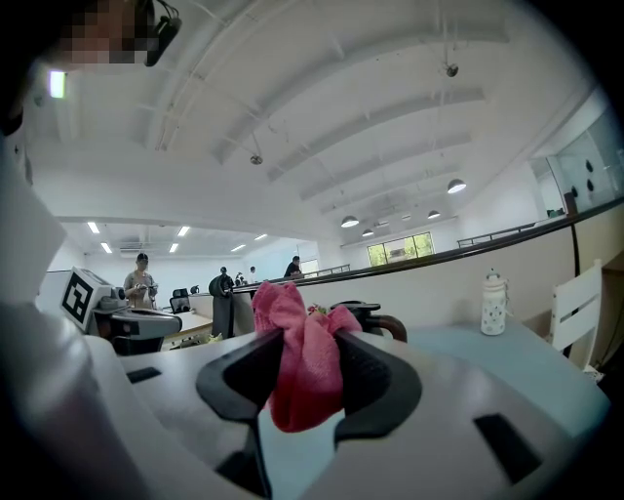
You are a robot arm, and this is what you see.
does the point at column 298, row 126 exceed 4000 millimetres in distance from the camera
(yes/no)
no
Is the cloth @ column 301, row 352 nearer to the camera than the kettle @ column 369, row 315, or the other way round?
the cloth
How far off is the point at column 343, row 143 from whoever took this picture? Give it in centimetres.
278.4 centimetres
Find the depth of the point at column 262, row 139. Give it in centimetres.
229.9 centimetres
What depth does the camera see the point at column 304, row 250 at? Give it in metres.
5.678 metres
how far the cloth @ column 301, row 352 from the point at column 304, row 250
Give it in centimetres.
560.4 centimetres
